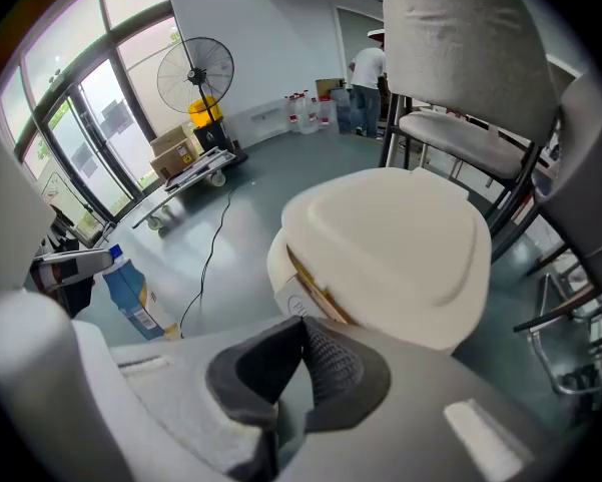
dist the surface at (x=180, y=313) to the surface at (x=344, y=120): 314.5 centimetres
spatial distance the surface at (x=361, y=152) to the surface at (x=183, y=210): 167.0 centimetres
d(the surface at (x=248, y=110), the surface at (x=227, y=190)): 146.7 centimetres
